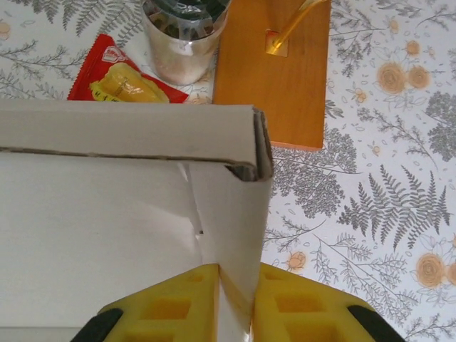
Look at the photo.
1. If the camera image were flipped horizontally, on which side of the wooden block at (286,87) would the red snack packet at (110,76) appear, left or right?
right
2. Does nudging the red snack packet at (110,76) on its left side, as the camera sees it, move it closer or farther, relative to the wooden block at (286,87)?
closer
